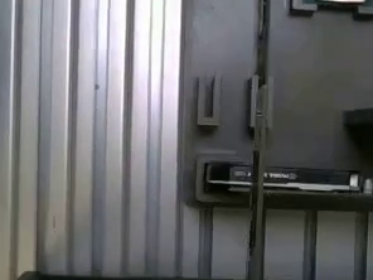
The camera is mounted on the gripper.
[request] Measure how far the spot at pixel (139, 220) and the tray at (224, 35) are from each other.
[reply] roughly 14.8 centimeters
[request] Estimate the true distance between the spot at pixel (15, 231) and the spot at pixel (206, 154).
[reply] Around 14.9 centimeters.
[request] Checking: how far is the tray at (224, 35) from my camera right now?
[reply] About 35.8 centimeters.
[request] In the actual world, the spot at pixel (241, 247) is how far from the spot at pixel (86, 111)?
[reply] Roughly 15.2 centimeters in a straight line.
[request] Tell me the distance from the camera to the spot at pixel (80, 100).
[reply] That's 36.5 centimeters.
[request] Any idea how far the spot at pixel (217, 22) is from the spot at pixel (80, 100)?
[reply] It's about 11.4 centimeters.
[request] Depth reading at the spot at pixel (217, 22)?
[reply] Around 35.8 centimeters.
[request] From the camera, how far is the spot at pixel (86, 111)?
[reply] Looks like 36.5 centimeters.
